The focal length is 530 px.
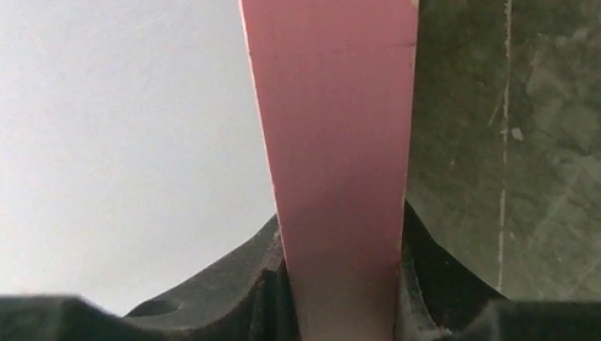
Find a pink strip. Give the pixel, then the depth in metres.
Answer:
(334, 31), 0.071 metres

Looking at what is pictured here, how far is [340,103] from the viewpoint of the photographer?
3.10 inches

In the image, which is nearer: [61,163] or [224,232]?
[61,163]

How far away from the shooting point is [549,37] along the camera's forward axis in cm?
19.3

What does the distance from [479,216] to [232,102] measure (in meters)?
0.528

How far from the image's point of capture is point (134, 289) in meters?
0.866

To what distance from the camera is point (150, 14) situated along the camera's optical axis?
2.239 ft

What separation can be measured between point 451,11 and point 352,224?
19.6 cm

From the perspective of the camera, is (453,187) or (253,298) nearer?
(253,298)

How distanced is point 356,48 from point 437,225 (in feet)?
0.992

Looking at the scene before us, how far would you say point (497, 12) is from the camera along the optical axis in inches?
8.64

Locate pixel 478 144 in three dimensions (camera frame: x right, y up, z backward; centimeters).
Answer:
(9.5, 1.3, -27.2)

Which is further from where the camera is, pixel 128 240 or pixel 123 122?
pixel 128 240

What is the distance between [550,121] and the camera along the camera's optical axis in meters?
0.209

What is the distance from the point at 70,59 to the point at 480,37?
0.578 metres

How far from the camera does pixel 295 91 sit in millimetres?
78

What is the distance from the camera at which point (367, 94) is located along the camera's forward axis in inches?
3.06

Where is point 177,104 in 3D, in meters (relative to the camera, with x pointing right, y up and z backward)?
(-0.164, 0.091, -0.748)
